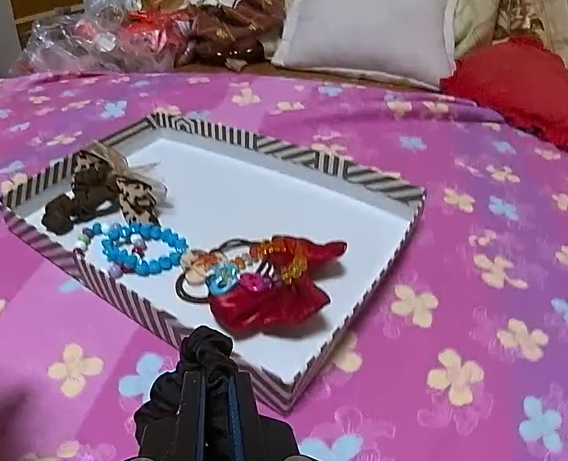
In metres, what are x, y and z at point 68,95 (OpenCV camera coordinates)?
(-0.403, -0.276, 0.705)

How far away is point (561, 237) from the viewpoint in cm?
37.4

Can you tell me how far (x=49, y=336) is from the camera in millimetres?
252

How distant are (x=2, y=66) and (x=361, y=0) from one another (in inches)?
53.99

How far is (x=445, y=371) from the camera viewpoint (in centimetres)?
24.7

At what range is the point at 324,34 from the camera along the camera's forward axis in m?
0.87

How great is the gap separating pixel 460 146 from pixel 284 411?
1.471ft

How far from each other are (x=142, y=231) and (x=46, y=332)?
116 millimetres

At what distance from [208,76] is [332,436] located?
0.68 metres

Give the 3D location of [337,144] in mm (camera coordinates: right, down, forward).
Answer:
(67, -105, 503)

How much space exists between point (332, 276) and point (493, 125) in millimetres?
480

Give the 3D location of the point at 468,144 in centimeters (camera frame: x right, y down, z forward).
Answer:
(26.0, -12.4, 53.7)

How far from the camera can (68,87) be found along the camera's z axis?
2.468 feet

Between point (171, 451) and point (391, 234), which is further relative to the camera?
point (391, 234)

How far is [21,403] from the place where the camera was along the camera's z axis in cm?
20.7

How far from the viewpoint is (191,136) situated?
470 mm

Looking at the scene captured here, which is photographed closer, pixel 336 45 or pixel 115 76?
pixel 115 76

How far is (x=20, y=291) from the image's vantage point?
0.28 m

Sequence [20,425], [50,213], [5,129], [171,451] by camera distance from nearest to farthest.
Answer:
[171,451], [20,425], [50,213], [5,129]

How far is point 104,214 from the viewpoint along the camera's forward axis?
14.39 inches

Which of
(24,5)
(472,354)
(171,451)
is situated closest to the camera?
(171,451)

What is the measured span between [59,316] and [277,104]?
1.433 ft

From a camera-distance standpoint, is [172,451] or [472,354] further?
[472,354]
